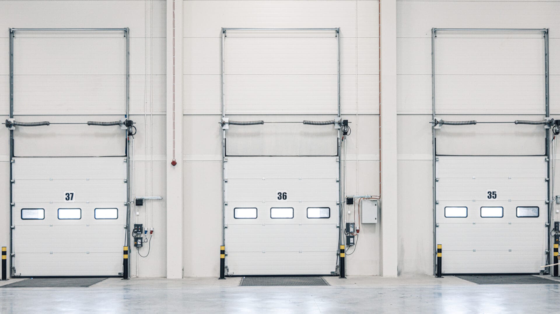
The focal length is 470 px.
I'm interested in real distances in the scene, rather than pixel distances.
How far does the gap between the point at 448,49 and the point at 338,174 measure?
4429 mm

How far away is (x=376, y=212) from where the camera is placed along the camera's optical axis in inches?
479

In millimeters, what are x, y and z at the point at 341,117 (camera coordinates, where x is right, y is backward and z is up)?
(1618, -12422, 1040)

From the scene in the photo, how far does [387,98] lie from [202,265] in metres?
6.43

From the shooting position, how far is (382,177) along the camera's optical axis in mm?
12125

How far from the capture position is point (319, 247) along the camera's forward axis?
12328 millimetres

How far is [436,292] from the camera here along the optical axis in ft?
32.4

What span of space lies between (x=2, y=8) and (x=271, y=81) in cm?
728

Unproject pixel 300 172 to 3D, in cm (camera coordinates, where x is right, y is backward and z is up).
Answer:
(53, -1242, -41)

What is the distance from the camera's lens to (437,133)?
41.0 feet

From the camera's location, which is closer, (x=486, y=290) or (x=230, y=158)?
(x=486, y=290)

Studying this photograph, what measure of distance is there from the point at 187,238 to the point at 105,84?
4.56 meters

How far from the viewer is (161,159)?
40.3 feet

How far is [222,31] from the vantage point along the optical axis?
40.5ft

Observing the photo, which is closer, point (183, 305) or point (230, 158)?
point (183, 305)

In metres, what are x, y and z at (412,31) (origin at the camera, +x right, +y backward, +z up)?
(3.50, -12.55, 3.34)

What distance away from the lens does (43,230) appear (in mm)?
12242

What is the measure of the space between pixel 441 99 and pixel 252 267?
6.68 metres

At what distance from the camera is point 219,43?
1240 cm

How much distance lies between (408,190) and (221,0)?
701 cm

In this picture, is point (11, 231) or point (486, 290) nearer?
point (486, 290)
